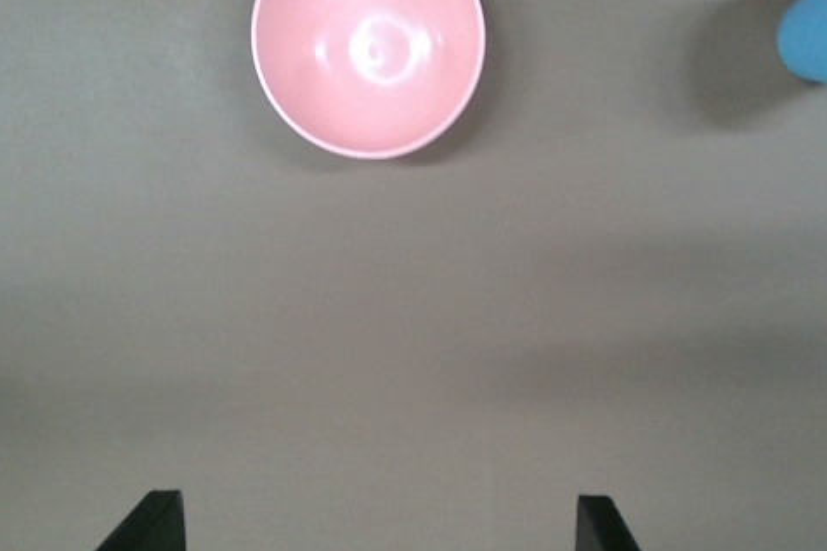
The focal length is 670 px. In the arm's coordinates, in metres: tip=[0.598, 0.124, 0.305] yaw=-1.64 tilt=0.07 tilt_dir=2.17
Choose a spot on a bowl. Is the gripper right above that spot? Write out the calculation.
Bowl: at (366, 33)
Spot straight below the gripper: (435, 280)
Error right in the image ≈ -0.042 m
Error up in the image ≈ 0.166 m
Image right, in the arm's axes = (cos(yaw), sin(yaw)) = (cos(-1.64), sin(-1.64)) = (-0.069, -0.998)
Image up, in the arm's axes = (-sin(yaw), cos(yaw)) = (0.998, -0.069)
Move = error right · image right + error up · image up = -0.042 · (-0.069, -0.998) + 0.166 · (0.998, -0.069) = (0.169, 0.030) m
Target = tip + move = (0.598, 0.124) + (0.169, 0.030) = (0.767, 0.154) m
Distance to move = √(0.169² + 0.030²) = 0.172 m
Lined up (within 0.02 m)? 0.172 ≥ 0.02, so no
